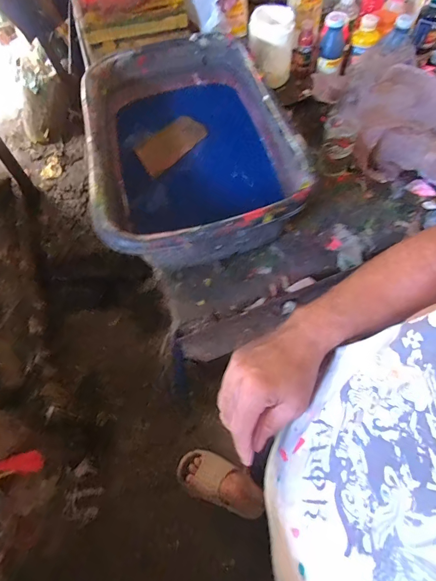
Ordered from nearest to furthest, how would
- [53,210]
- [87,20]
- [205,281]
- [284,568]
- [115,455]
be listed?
[284,568] → [205,281] → [87,20] → [115,455] → [53,210]

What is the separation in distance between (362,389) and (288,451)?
145mm

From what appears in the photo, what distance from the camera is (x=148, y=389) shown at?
158.5 centimetres

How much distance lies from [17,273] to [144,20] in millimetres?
1323

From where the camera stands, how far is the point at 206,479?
51.98 inches

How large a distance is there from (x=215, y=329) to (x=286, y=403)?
181 mm

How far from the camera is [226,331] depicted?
55.3cm

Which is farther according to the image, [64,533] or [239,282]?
[64,533]

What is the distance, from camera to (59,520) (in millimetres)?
1492

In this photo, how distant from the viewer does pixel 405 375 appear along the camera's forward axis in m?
0.271

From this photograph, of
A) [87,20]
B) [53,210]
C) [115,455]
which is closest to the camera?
[87,20]

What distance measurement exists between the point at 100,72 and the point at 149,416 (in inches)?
51.63

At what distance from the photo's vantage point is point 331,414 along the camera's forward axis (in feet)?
1.159

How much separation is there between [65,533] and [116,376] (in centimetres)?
54.3

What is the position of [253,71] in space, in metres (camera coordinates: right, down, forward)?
(0.066, -0.402, 0.575)

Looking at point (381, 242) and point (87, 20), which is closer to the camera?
point (381, 242)

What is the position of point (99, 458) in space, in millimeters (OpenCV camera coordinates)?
(-432, 590, 1455)

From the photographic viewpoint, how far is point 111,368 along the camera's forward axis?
1.545 m

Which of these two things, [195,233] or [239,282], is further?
[239,282]

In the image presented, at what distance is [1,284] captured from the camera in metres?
1.625

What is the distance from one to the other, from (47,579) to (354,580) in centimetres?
154.3

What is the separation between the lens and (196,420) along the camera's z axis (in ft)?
5.268

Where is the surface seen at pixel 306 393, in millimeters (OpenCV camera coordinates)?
(94, 102, 394)
